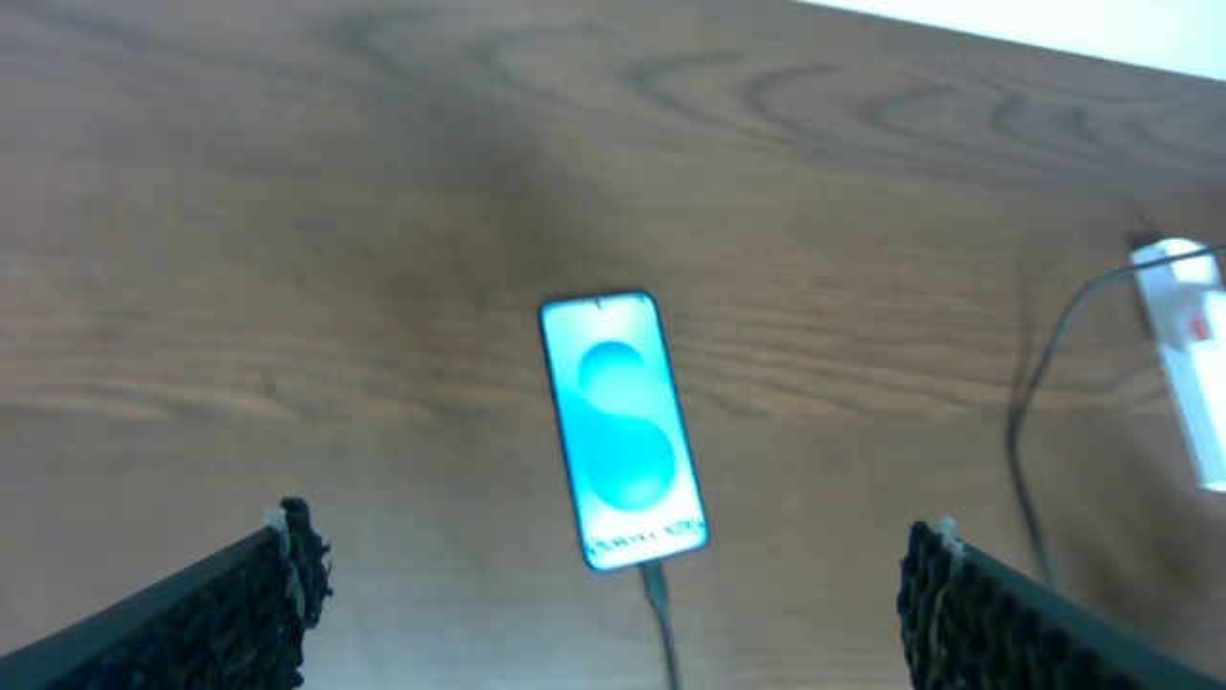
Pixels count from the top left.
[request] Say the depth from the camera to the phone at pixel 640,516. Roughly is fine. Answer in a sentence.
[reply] The depth of the phone at pixel 640,516 is 0.36 m.
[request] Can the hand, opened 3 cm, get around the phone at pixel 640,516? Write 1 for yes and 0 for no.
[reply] 0
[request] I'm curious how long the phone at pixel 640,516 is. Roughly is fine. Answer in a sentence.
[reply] The span of the phone at pixel 640,516 along its longest direction is 0.16 m.
